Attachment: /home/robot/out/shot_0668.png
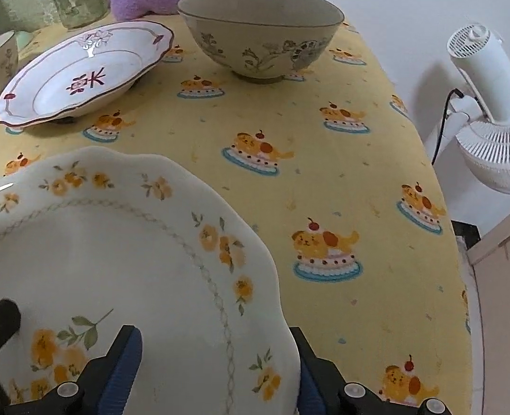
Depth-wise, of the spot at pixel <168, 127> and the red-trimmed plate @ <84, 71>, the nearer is the spot at pixel <168, 127>.
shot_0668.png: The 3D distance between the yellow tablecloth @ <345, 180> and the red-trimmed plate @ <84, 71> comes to 26.7 centimeters.
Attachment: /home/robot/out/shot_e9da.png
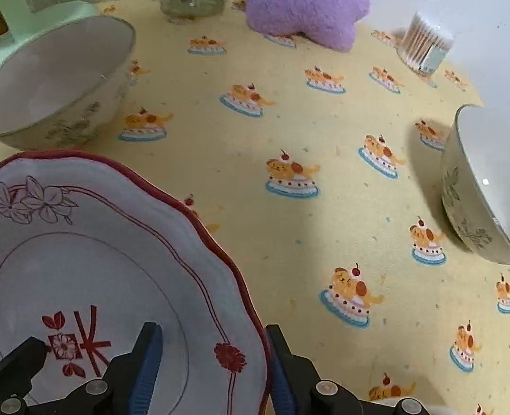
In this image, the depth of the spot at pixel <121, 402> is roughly 5.7 centimeters.
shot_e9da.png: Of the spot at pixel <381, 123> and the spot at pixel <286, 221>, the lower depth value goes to the spot at pixel <286, 221>.
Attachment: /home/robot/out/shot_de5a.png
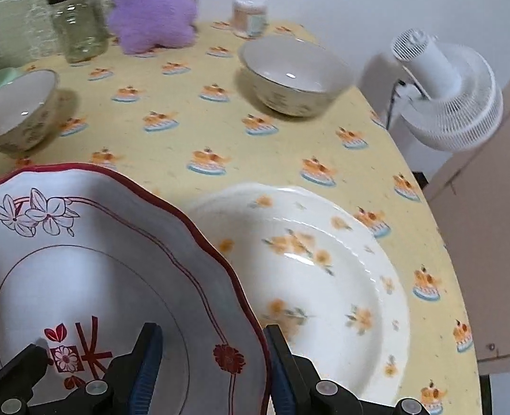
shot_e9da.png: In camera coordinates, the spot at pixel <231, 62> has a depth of 24.9 centimeters.
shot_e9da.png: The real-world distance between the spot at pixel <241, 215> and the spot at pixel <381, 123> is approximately 15.8 centimeters.
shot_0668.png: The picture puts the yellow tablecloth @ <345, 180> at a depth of 17.9 centimeters.
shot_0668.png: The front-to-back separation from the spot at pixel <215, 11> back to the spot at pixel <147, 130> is 3.8 centimeters.
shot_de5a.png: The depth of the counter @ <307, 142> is 32.9 centimeters.
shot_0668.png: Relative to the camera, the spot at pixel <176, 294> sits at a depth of 11.9 centimeters.
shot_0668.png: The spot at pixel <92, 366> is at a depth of 7.2 centimeters.
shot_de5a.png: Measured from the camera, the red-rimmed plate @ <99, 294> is 10.9 centimeters away.
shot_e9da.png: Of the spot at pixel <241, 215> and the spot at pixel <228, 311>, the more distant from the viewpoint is the spot at pixel <241, 215>.
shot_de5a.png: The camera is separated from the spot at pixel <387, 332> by 19.7 centimeters.
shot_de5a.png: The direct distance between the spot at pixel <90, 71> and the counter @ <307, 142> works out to 34.3 centimeters.
